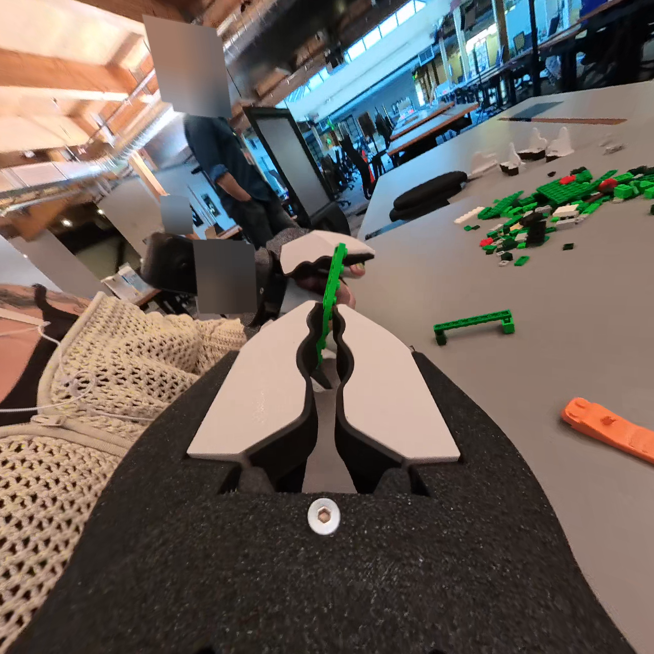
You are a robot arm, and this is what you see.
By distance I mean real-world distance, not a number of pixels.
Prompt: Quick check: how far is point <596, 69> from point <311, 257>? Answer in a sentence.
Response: It's about 4717 mm.

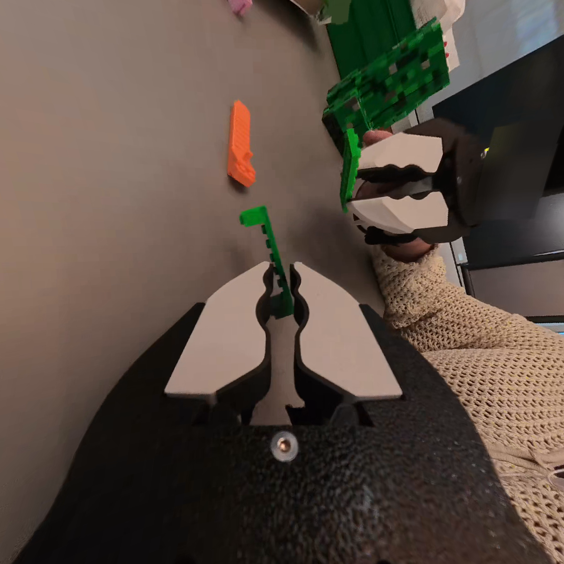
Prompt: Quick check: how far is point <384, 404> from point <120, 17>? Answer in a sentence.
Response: It's about 210 mm.

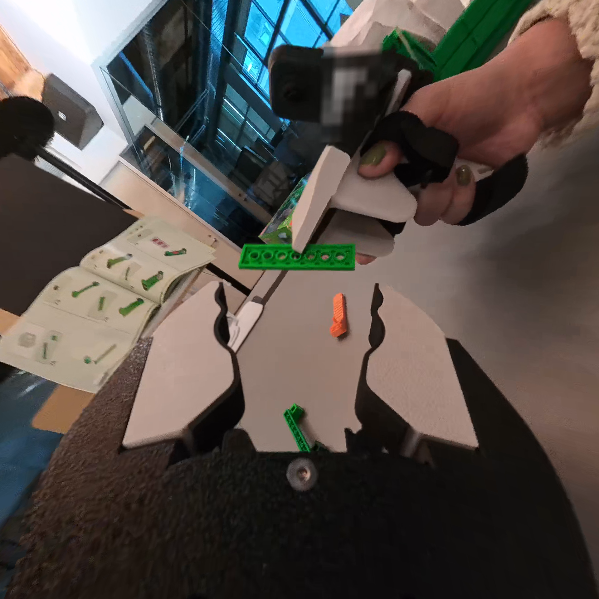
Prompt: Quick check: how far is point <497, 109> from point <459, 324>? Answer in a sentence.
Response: It's about 131 mm.

